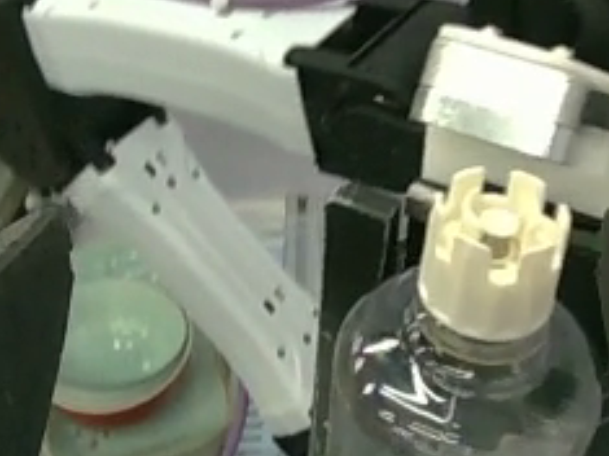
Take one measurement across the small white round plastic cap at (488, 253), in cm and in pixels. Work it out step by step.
Physical size ≈ 2.9 cm
Edge pixels: (427, 241), (559, 268)
Size in the image = √((559 - 427)² + (268 - 241)²) = 135 px
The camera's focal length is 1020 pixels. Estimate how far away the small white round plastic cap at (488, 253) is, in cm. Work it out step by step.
Depth = focal length · physical size / size in the image = 1020 · 2.9 / 135 = 21.9 cm
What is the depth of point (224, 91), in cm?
45.1
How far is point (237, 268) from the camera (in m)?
0.58
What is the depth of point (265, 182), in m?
0.92
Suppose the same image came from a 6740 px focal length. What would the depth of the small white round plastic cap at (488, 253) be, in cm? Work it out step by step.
Depth = focal length · physical size / size in the image = 6740 · 2.9 / 135 = 144.8 cm
